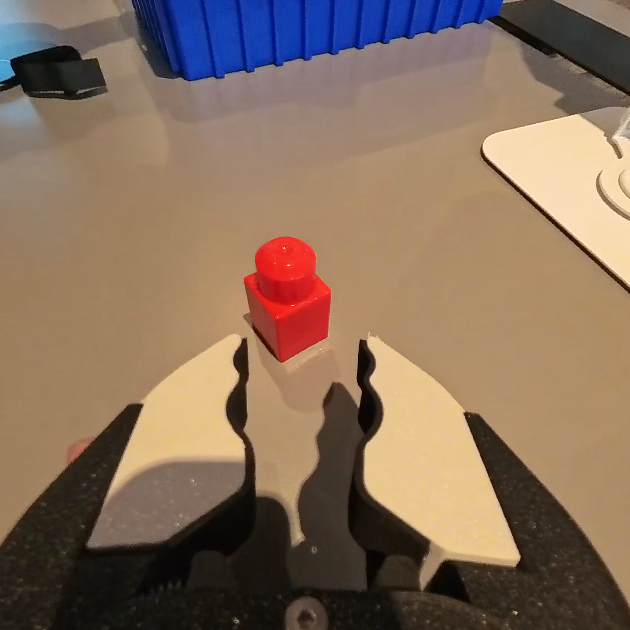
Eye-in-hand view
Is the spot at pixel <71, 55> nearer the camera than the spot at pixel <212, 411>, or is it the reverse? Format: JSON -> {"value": "spot at pixel <212, 411>"}
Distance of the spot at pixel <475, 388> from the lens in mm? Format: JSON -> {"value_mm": 189}
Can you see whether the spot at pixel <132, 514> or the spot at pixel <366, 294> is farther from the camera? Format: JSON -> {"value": "spot at pixel <366, 294>"}
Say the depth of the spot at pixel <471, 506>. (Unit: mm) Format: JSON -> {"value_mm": 67}
